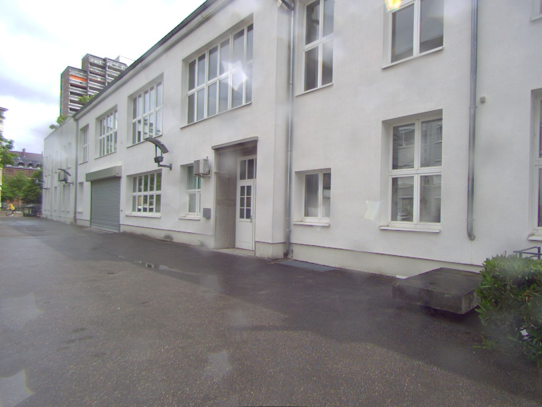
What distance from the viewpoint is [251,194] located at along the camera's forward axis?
1154cm

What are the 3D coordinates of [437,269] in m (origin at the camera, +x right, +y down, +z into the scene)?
(3.28, 1.25, 6.50)

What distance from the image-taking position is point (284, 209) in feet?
32.8

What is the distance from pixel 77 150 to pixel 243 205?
852 inches

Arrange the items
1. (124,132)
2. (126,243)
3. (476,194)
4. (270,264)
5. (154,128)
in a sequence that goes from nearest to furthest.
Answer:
(476,194) → (270,264) → (126,243) → (154,128) → (124,132)

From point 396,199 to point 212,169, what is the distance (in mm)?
6443

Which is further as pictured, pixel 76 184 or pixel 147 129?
pixel 76 184

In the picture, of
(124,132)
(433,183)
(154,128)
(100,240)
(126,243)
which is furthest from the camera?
(124,132)

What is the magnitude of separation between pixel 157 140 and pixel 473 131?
12937mm

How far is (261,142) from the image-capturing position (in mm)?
10008

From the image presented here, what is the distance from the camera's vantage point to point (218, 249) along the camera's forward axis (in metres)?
11.5

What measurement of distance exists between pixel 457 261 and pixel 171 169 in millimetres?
11506

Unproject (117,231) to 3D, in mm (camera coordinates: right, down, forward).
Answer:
(-8213, 1459, 17920)

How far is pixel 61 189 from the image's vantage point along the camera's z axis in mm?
31139

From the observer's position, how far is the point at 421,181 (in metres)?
7.33

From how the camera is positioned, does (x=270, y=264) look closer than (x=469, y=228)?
No

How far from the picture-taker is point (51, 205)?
34302 mm

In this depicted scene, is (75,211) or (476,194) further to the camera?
(75,211)

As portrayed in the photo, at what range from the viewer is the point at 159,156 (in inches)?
557

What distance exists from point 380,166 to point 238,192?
5872 millimetres

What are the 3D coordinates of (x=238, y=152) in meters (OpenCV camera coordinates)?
(-1.13, -1.72, 11.66)

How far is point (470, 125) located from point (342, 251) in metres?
3.92

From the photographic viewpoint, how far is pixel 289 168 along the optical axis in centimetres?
982
